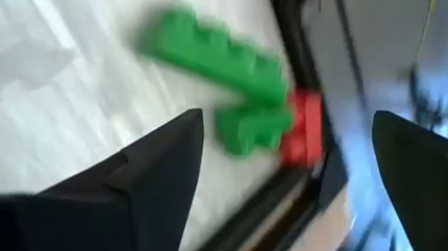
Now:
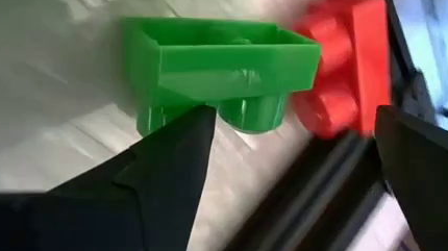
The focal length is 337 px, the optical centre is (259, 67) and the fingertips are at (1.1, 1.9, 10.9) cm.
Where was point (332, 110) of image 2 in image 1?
[293, 149]
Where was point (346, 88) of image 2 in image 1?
[300, 139]
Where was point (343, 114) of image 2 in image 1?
[298, 152]
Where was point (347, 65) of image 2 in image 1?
[301, 126]
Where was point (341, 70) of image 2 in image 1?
[298, 129]
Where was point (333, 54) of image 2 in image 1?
[296, 120]
